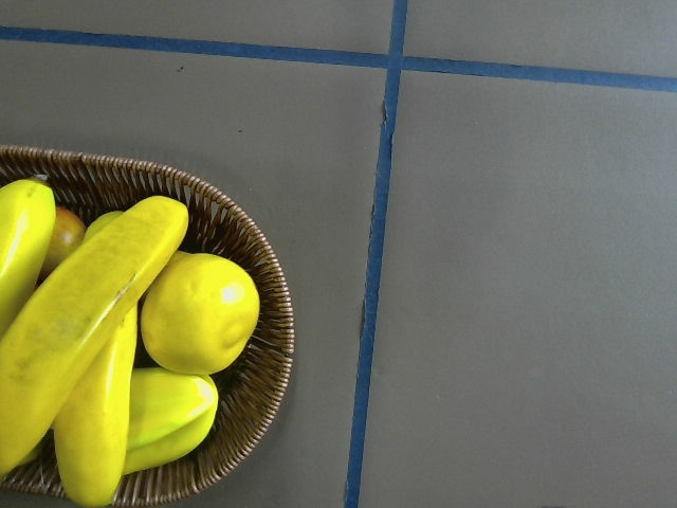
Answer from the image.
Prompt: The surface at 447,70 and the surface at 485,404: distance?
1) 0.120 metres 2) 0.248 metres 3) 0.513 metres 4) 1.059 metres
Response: 2

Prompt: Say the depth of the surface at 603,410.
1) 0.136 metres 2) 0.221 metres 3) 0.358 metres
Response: 3

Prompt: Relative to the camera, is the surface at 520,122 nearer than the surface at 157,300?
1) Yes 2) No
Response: 2

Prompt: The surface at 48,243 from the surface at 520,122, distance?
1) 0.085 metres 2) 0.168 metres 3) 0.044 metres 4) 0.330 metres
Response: 4

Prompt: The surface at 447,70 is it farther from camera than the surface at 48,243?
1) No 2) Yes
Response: 2

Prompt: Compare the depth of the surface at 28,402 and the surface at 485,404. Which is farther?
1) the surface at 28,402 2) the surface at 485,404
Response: 2

